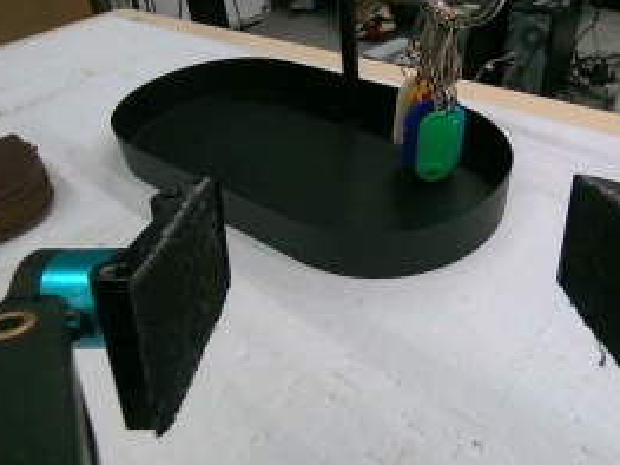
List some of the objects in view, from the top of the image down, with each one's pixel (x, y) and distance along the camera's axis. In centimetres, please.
1. blue key tag: [418, 112]; 28.1 cm
2. green key tag: [437, 140]; 28.7 cm
3. black oval tray: [305, 161]; 35.6 cm

